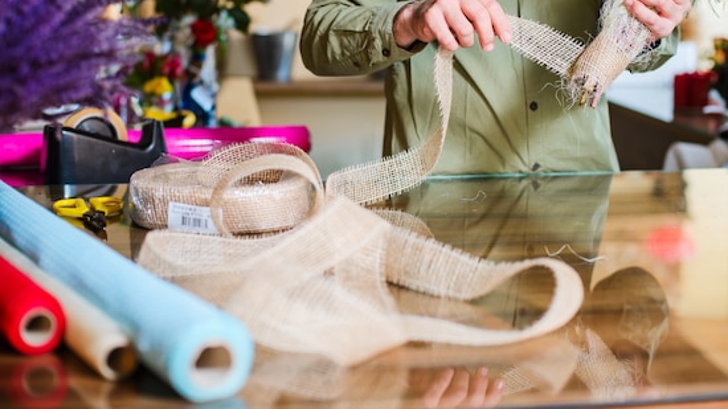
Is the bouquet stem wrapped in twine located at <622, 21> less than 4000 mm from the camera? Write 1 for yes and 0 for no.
1
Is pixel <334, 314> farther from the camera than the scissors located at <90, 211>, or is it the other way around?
the scissors located at <90, 211>
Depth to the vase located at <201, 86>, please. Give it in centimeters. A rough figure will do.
348 cm
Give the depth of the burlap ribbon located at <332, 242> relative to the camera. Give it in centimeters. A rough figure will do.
178 cm
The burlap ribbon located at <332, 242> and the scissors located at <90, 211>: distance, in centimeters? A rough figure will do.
43 cm
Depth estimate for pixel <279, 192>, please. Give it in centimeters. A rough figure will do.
195 cm
